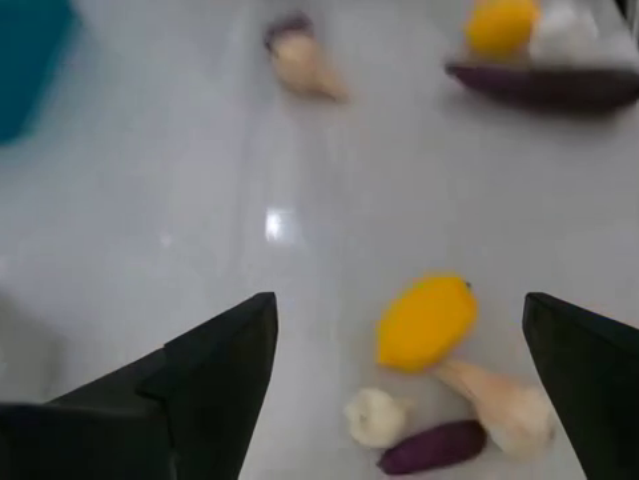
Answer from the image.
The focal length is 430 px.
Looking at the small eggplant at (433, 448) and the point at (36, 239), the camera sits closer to the small eggplant at (433, 448).
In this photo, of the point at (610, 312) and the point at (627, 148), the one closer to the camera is the point at (610, 312).
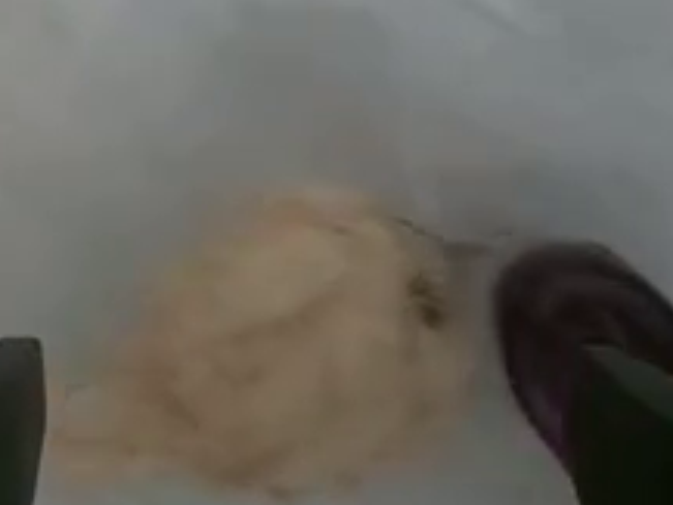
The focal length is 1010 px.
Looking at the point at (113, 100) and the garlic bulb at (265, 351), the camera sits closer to the garlic bulb at (265, 351).
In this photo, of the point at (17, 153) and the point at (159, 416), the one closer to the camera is the point at (159, 416).
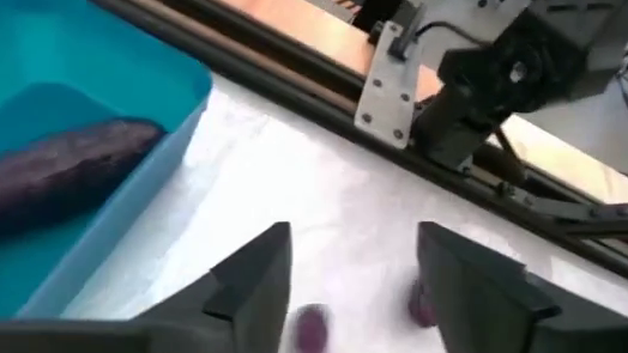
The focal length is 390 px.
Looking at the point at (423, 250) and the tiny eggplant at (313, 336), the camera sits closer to the point at (423, 250).
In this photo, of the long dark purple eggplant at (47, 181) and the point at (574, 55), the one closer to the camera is the long dark purple eggplant at (47, 181).
